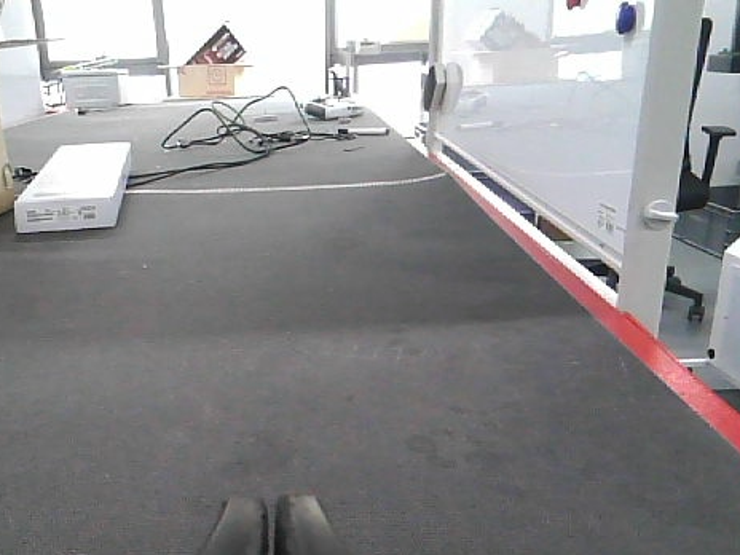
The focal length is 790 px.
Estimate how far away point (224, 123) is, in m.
2.269
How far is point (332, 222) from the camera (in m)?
1.137
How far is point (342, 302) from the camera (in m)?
0.804
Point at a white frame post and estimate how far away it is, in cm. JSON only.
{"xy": [654, 158], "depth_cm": 70.6}
